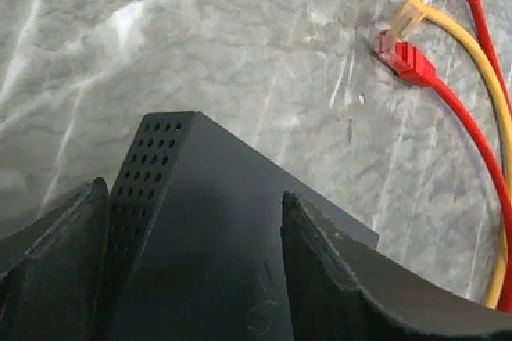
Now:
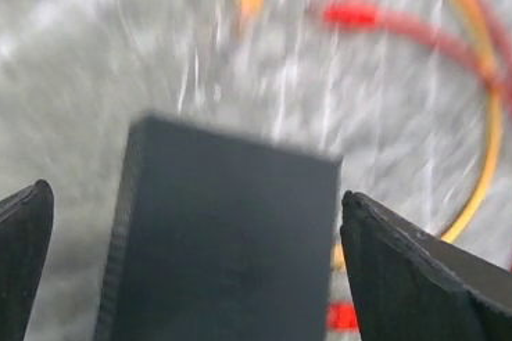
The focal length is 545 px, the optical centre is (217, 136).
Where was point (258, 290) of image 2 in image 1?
hidden
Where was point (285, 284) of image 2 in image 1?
hidden
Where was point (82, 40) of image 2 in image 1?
out of view
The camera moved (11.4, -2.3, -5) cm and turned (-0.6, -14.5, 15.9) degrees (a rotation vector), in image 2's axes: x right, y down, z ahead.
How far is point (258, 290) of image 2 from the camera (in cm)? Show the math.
In image 1: hidden, so can't triangulate
Depth ≈ 23.2 cm
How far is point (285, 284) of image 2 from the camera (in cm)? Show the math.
In image 1: hidden, so can't triangulate
Depth ≈ 23.9 cm
